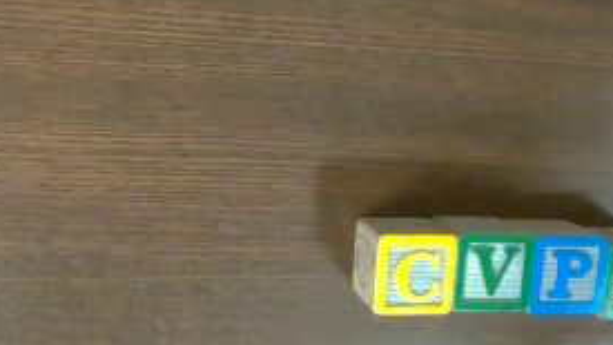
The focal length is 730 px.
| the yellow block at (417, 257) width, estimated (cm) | 3.0 |
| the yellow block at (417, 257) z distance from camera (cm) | 26.1 |
